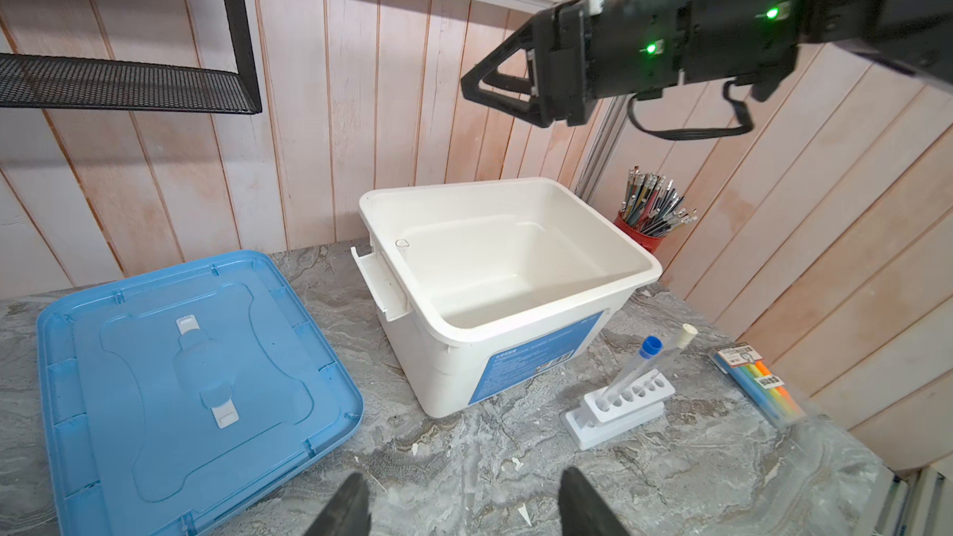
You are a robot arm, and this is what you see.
Prompt: In the approach direction, what's the distance between the fingertips and the blue lid at x=199, y=392? I need it in centimeters. Leave out the unit.
Response: 23.4

Prompt: Which way is the blue lid at x=199, y=392 from the fingertips, left or right, and how far? I need it in centimeters. Leave out the unit. Count right as positive.
Response: -28.1

